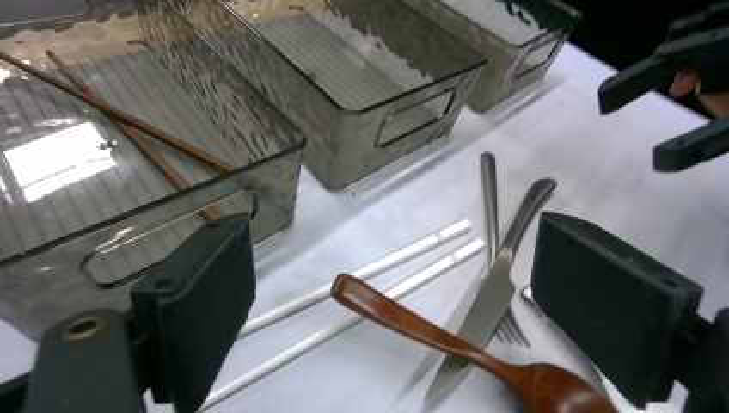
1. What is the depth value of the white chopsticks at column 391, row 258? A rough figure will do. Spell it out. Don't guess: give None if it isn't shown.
Ten inches.
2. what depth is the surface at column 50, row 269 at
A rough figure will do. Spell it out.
Six inches.
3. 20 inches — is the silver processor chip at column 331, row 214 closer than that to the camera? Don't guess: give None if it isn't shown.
None
